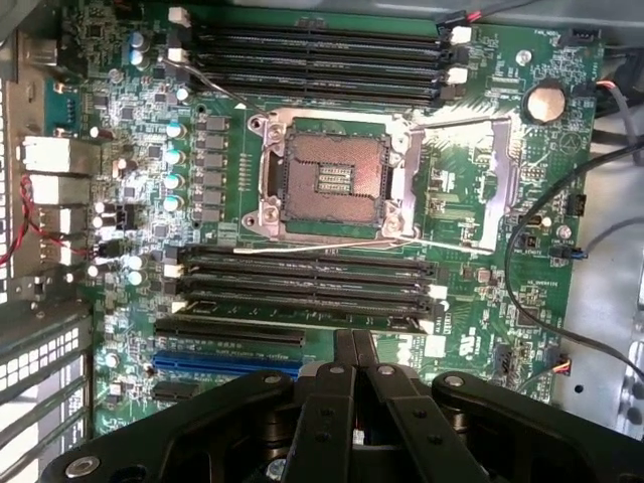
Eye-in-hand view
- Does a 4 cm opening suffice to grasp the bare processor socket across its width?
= No.
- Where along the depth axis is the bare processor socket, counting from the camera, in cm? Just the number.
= 23
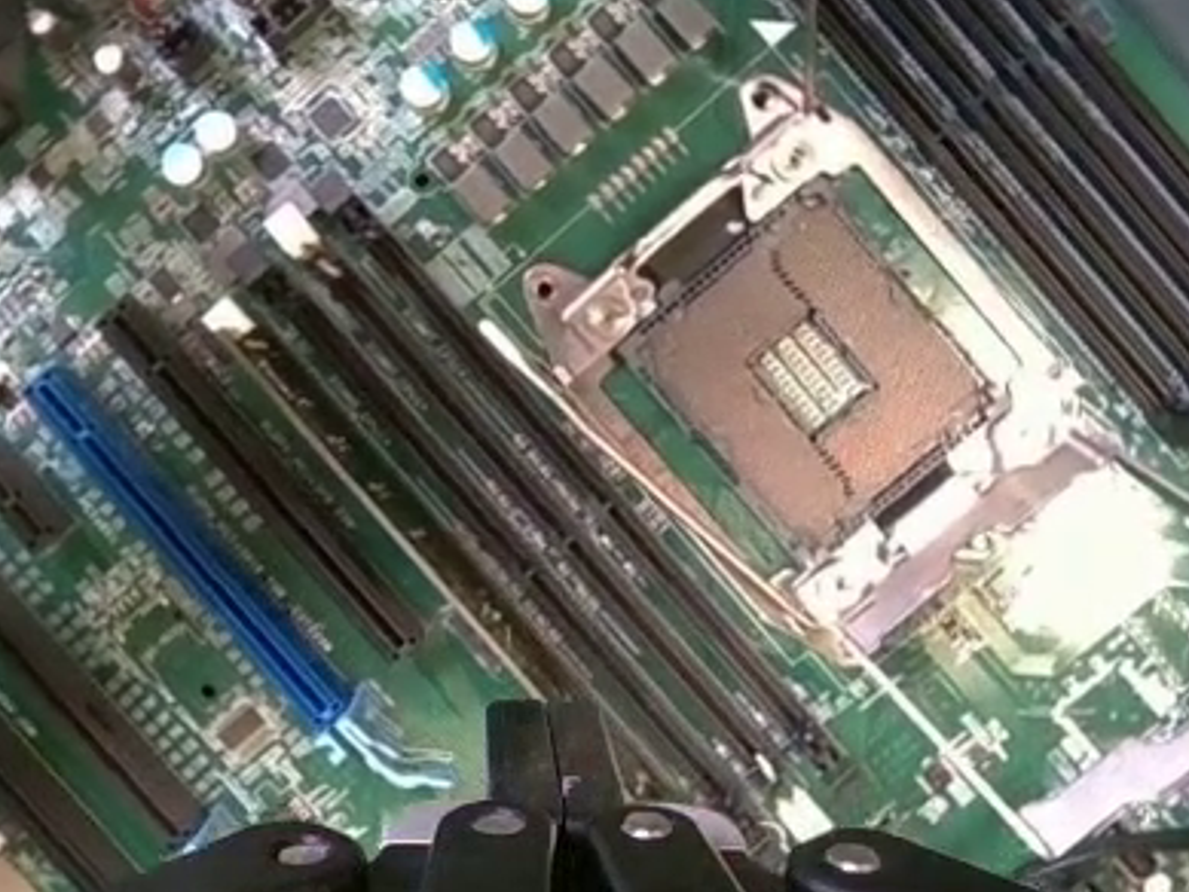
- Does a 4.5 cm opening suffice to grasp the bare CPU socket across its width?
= No.
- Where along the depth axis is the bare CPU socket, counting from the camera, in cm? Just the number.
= 24
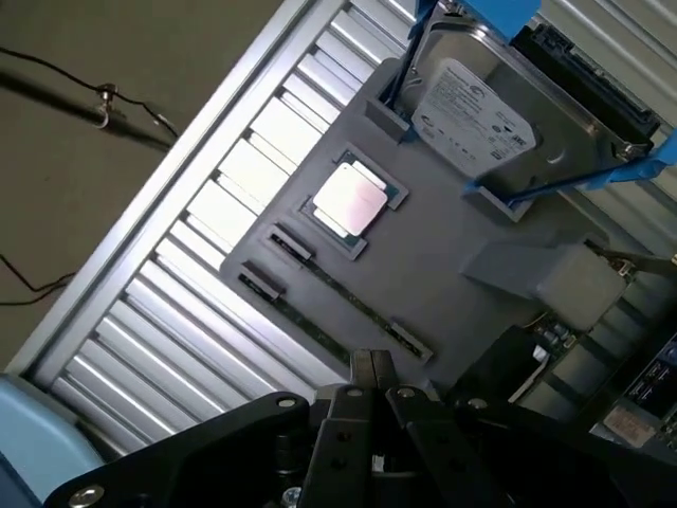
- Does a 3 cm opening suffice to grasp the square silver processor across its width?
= No.
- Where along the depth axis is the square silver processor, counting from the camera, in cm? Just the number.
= 29
